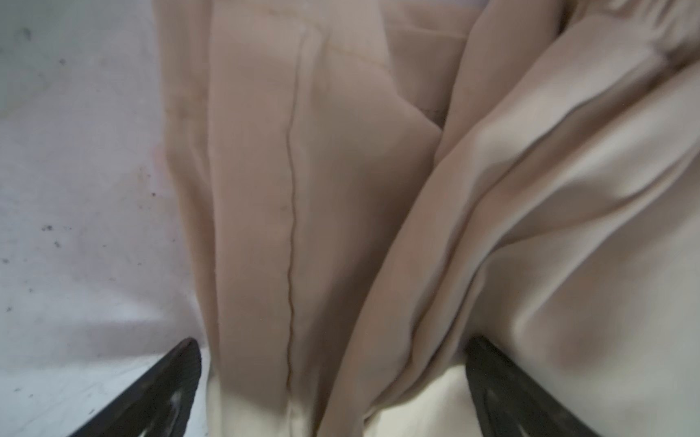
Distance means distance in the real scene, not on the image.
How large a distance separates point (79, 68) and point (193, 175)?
40 mm

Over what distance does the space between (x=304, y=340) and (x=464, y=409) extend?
0.06m

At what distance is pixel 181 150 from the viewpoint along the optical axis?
8.2 cm

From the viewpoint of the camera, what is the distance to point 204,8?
7.5 cm

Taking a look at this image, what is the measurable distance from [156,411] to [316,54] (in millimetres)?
103

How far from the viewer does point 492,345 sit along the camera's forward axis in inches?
3.61

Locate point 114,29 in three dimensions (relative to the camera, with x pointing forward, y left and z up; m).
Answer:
(0.072, 0.068, 0.051)

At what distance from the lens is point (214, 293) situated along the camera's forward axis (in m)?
0.09

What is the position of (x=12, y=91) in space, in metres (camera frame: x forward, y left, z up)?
(0.069, 0.094, 0.033)

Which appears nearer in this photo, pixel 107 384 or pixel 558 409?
pixel 558 409

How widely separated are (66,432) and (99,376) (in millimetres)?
23

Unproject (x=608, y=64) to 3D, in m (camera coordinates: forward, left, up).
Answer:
(0.068, -0.063, 0.035)

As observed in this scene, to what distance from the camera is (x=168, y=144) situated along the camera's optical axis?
0.267 feet

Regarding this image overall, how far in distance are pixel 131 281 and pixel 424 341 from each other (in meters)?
0.10

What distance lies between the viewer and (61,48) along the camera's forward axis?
2.74 inches

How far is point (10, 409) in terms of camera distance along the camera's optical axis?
9.0 centimetres

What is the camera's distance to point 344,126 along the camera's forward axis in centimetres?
8.5

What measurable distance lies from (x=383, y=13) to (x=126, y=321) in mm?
131

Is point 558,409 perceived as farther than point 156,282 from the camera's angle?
No

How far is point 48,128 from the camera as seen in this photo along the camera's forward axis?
7.3cm
